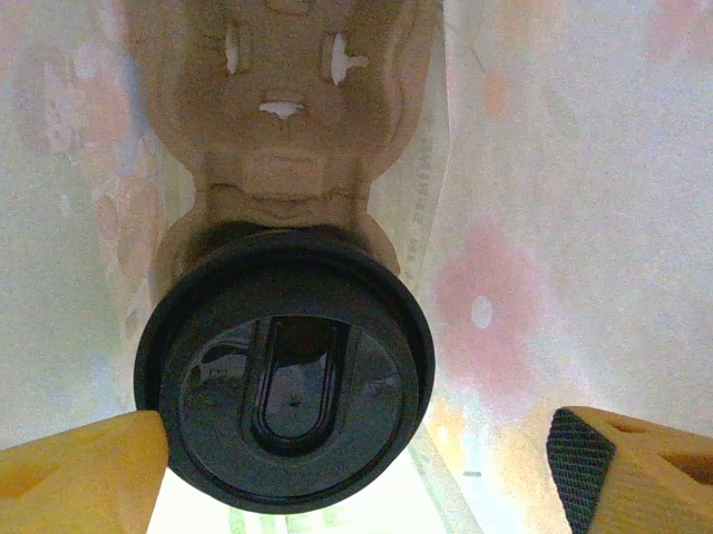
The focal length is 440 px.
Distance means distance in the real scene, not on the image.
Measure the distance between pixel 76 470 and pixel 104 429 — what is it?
15 mm

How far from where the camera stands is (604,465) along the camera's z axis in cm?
7.4

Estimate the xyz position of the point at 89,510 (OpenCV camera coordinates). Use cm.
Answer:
(-4.1, 3.8, 6.9)

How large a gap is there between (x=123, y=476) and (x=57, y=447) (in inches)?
0.48

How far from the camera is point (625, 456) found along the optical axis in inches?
2.72

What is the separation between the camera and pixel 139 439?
0.274 ft

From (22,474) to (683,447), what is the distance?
0.107m

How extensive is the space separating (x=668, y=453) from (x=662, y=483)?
0.011 metres

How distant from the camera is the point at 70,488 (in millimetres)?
64

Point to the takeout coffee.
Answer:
(284, 384)

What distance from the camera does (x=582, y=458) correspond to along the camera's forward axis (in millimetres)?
82

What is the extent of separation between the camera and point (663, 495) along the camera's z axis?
0.200 ft

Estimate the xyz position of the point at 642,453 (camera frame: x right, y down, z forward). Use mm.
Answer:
(46, 29, 68)

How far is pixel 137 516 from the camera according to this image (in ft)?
0.272

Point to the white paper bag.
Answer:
(557, 167)

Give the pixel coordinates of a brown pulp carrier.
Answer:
(284, 124)

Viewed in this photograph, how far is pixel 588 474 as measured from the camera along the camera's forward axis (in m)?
0.079
